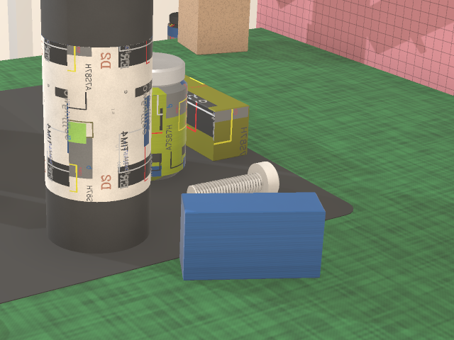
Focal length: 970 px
Measured from the camera, the bolt at (249, 183) is 775 millimetres away.
The depth of the block at (251, 236) is 652 millimetres.
The distance from the bolt at (249, 183) to the block at (251, 236) is 127 millimetres.
Measured from the camera, the farther of the surface at (246, 20) and the surface at (252, 23) is the surface at (252, 23).
Relative to the camera, the surface at (205, 280) sits at a depth of 661 millimetres.
Out of the surface at (196, 224) and the surface at (3, 49), closest to the camera is the surface at (196, 224).
The distance of the surface at (252, 23) from the surface at (196, 224) is about 3111 millimetres.
Depth comparison of the surface at (37, 83) and the surface at (100, 312): the farther is the surface at (37, 83).
